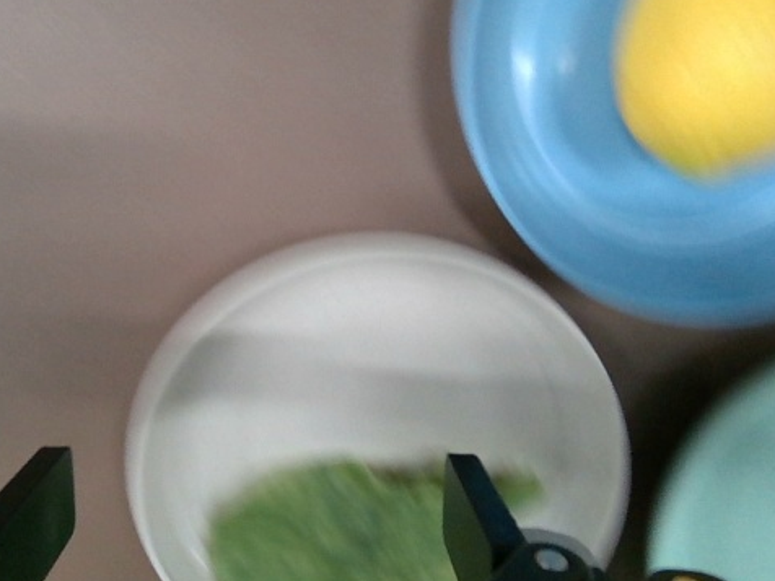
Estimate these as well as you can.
In the wrist image, what vertical offset does the lemon have from the end effector's pointing axis, in inches? Use signs: + is up.
Answer: 5.0
In the wrist image, what vertical offset does the blue plate near [661, 244] have from the end effector's pointing axis, in inches? Count up as positive.
Answer: 2.2
The blue plate near [661, 244] is to the right of the end effector, true? Write 1 for yes and 0 for no.
Answer: 1
